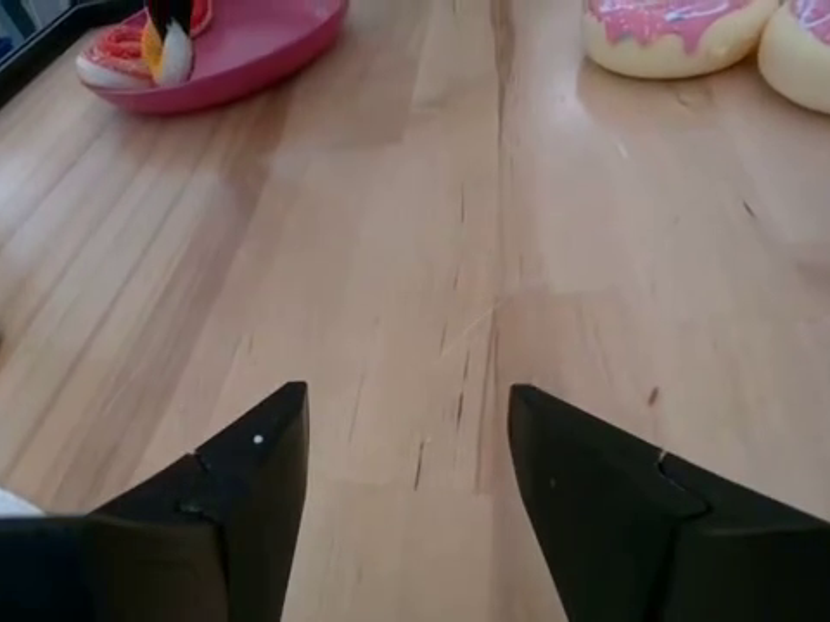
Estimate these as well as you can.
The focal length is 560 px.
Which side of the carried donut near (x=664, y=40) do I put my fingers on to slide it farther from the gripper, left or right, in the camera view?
left

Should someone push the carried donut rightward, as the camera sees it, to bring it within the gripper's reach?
no

